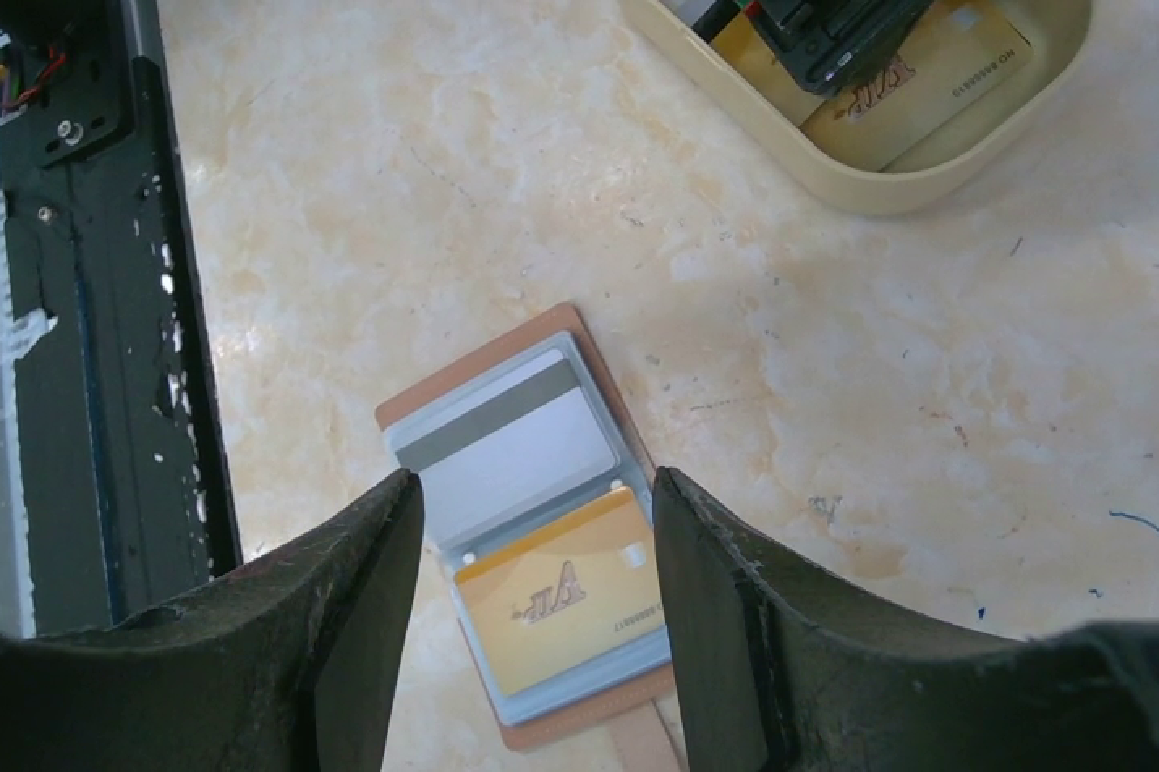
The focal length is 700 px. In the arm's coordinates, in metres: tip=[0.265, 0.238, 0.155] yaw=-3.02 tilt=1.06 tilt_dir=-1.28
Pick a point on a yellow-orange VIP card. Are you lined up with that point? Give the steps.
Yellow-orange VIP card: pixel (562, 589)
Where the gripper would land if lowered straight down: (643, 495)
Offset right in the image ≈ -0.032 m
Offset up in the image ≈ -0.036 m
Image right, in the arm's axes = (cos(yaw), sin(yaw)) = (cos(-3.02), sin(-3.02)) = (-0.993, -0.121)
Image up, in the arm's axes = (-sin(yaw), cos(yaw)) = (0.121, -0.993)
Move = offset right × image right + offset up × image up = -0.032 × (-0.993, -0.121) + (-0.036) × (0.121, -0.993) = (0.027, 0.040) m
New position = tip + move = (0.265, 0.238) + (0.027, 0.040) = (0.292, 0.278) m
Distance to move = √(0.027² + 0.040²) = 0.048 m
Lined up (within 0.02 m)? 0.048 ≥ 0.02, so no
